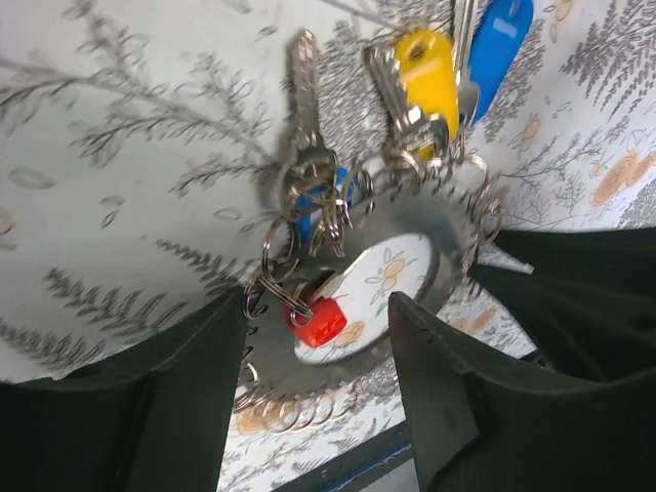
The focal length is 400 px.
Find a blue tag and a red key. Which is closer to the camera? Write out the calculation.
Blue tag: at (499, 35), depth ≈ 13.8 cm
Red key: at (326, 323), depth ≈ 17.6 cm
Comparison: 13.8 < 17.6
Closer to the camera: blue tag
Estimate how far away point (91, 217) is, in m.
0.103
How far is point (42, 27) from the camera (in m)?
0.077
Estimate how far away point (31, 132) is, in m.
0.086
